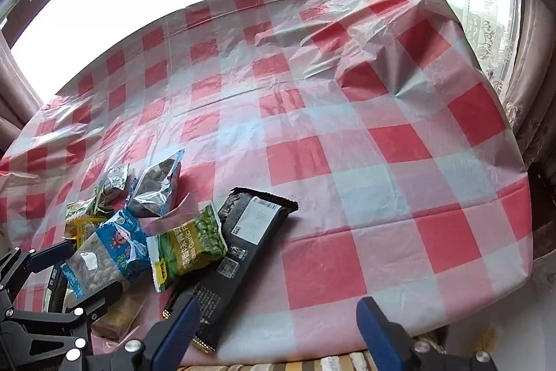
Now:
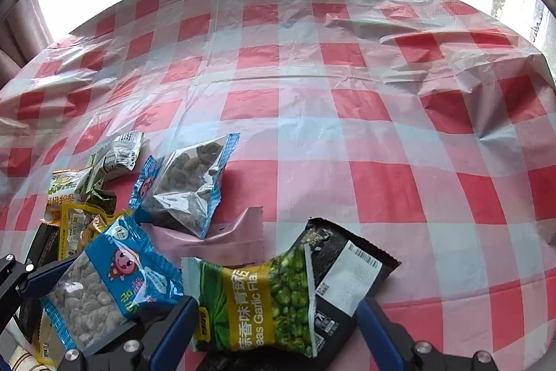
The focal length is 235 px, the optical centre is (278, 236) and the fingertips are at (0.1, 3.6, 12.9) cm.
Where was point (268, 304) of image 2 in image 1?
[195, 233]
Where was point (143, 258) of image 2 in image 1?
[133, 234]
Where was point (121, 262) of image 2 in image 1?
[118, 237]
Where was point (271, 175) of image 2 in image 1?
[211, 171]
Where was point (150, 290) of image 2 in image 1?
[136, 254]
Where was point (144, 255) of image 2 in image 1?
[134, 233]
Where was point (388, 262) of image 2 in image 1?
[287, 205]
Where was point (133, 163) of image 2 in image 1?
[123, 185]
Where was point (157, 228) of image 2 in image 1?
[140, 219]
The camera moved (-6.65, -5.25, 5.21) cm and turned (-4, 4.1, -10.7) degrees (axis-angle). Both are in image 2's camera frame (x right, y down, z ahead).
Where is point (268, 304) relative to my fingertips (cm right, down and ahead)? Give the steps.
Same point in image 1: (195, 233)
Lens distortion: small
Without the rotation = (195, 233) rotated by (4, -4.1, 10.7) degrees = (179, 199)
Disparity in y = 199 − 304 = -105 px
Pixels from centre = 199 − 236 = -37 px
Depth = (focal length × move down − pixels from centre × move ahead) ÷ disparity = (235 × (-5.25) − (-37) × 5.21) ÷ (-105) = (-1233.75 − (-192.77)) ÷ (-105) = -1040.98 ÷ (-105) = 9.9 cm
Right of the camera = (x − centre x) × depth ÷ focal length = (268 − 278) × 9.9 ÷ 235 = -0.4 cm
Down from the camera = (y − centre y) × depth ÷ focal length = (304 − 236) × 9.9 ÷ 235 = 2.9 cm
Offset = (right, down, depth) − fingertips = (-0.4, 2.9, 9.9) − (0.1, 3.6, 12.9) = (-0.5, -0.7, -3.0) cm
Between the fingers? maybe
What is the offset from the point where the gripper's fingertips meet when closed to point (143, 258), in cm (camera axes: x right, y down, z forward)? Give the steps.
Same point in image 1: (133, 234)
Lens distortion: too large to triangulate
Depth by eye ≈ 11.9 cm
Right of the camera ≈ -7.8 cm
Down from the camera ≈ 1.3 cm
Offset = (right, down, depth) − fingertips = (-7.8, 1.3, 11.9) − (0.1, 3.6, 12.9) = (-7.9, -2.3, -1.0) cm
Between the fingers? no
